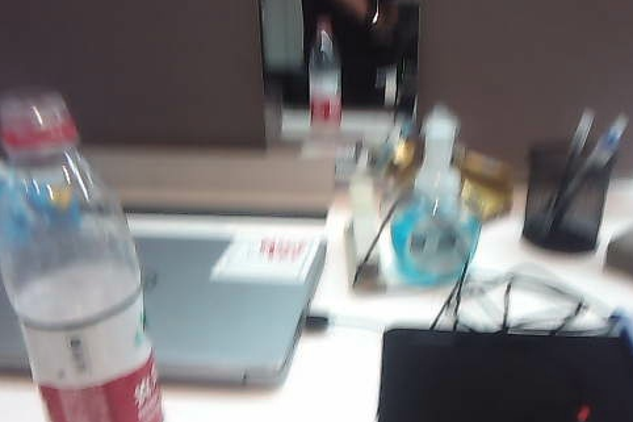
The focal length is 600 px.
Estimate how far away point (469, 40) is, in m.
0.735
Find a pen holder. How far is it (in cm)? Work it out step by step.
Position in the image: (561, 218)
Endpoints: (528, 191), (603, 207)
Size in the image = sqrt((603 - 528)**2 + (207 - 191)**2) = 77 px
Real size ~ 7.8 cm
Distance from the camera = focal length * real size / size in the image = 600 * 7.8 / 77 = 60.8 cm
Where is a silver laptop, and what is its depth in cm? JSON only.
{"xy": [226, 310], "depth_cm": 50.5}
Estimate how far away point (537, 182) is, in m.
0.638
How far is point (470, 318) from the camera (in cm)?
53.3
